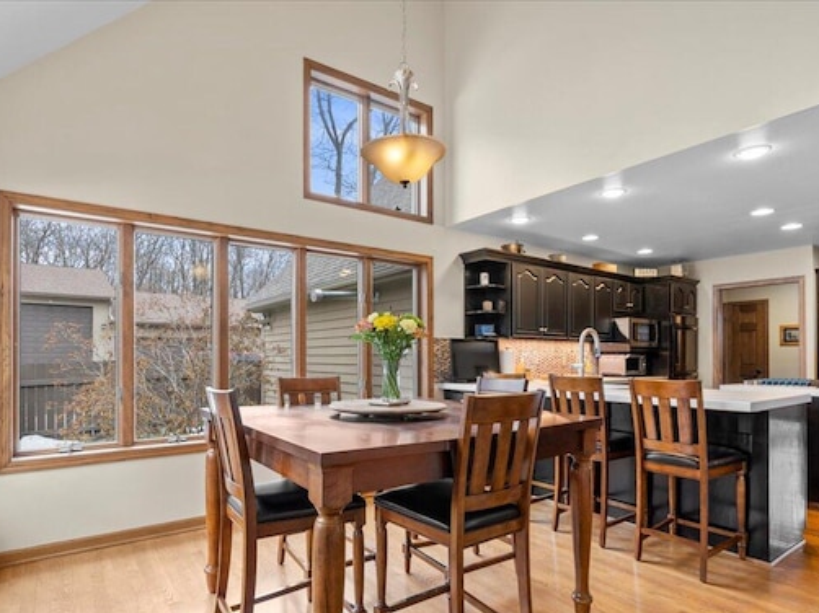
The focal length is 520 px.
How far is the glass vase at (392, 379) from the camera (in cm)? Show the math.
Endpoints: (385, 358), (395, 406)
True span ≈ 22.9 cm
Span in pixels = √((395 - 385)² + (406 - 358)²) = 49 px
Distance = focal length · true span / span in pixels = 520 · 22.9 / 49 = 243.0 cm
